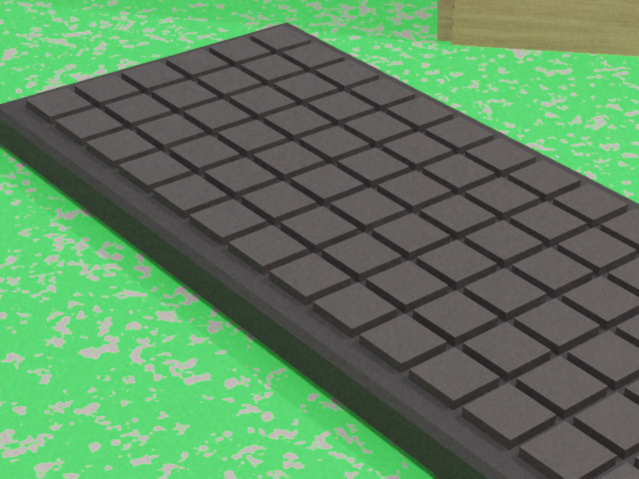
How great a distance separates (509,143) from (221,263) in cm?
11.6

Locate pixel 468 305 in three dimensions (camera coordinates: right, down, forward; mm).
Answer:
(40, 18, 387)

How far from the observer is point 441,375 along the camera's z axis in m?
0.359

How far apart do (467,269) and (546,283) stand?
0.073 feet

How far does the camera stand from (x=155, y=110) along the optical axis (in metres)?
0.481

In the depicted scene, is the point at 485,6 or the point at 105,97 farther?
the point at 485,6

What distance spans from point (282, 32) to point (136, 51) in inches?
2.42

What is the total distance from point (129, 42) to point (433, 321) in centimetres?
23.9

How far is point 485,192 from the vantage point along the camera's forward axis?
1.447 feet

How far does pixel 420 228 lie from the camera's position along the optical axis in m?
0.421

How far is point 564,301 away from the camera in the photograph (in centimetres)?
39.4

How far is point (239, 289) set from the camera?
397mm

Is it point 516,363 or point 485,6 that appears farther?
point 485,6

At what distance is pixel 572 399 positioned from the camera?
0.353m

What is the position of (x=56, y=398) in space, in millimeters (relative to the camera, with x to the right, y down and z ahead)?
(-68, 41, 373)

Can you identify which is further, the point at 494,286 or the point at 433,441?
the point at 494,286

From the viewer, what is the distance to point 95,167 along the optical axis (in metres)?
0.452
